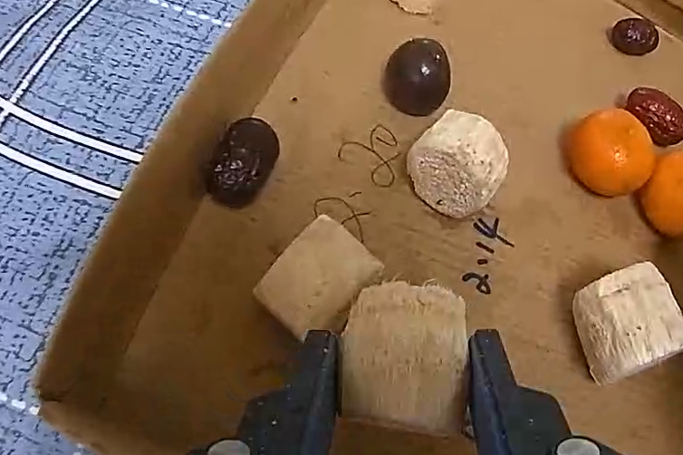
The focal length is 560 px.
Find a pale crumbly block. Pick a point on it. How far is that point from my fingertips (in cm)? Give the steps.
Where the fingertips would meet: at (402, 344), depth: about 13.1 cm
Pale crumbly block: at (307, 291), depth: about 12.8 cm
Forward = object depth - fingertip depth = 12.8 - 13.1 = -0.3 cm
Right of the fingertips: about -2.2 cm
Down from the fingertips: about -1.3 cm
Distance = sqrt(forward^2 + right^2 + down^2) = sqrt((-0.3)^2 + (-2.2)^2 + (-1.3)^2) = 2.6 cm
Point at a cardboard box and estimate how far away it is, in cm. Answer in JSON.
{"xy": [161, 343], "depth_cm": 13.6}
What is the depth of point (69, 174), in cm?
15.2
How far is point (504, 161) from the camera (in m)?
0.169
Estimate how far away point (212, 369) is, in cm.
13.6
